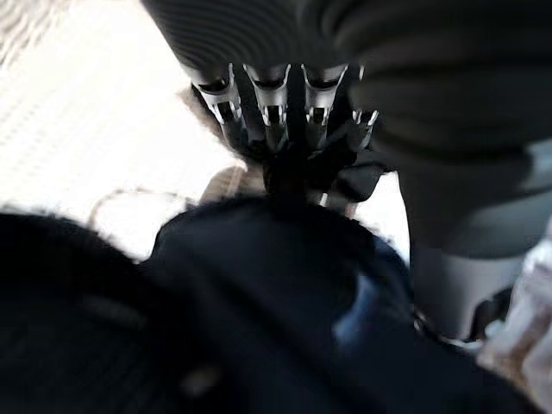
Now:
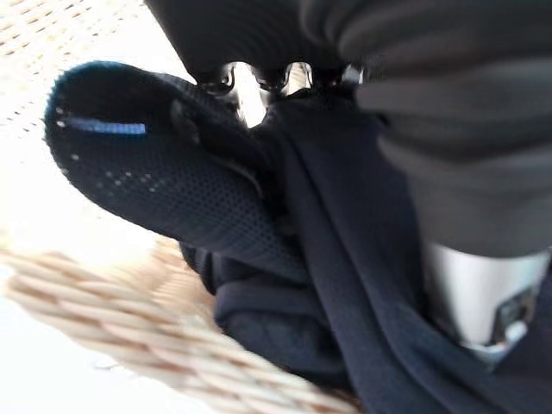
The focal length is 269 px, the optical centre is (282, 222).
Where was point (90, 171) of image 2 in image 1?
moved
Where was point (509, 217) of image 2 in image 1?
on the gripper
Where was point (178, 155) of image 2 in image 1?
moved
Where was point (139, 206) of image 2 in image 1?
moved
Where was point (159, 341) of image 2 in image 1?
out of view
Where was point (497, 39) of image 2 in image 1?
on the gripper
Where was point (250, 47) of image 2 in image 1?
on the gripper
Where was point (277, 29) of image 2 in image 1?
on the gripper
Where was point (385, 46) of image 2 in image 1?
on the gripper
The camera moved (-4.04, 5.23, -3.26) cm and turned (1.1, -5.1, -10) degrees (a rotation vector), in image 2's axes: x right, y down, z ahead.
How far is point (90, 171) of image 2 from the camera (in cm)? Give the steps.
Match in image 1: it moved, so can't triangulate
Depth by eye ≈ 6.9 cm
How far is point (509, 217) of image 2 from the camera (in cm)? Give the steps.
Match in image 1: it moves with the camera, so can't triangulate
Depth by eye ≈ 5.7 cm
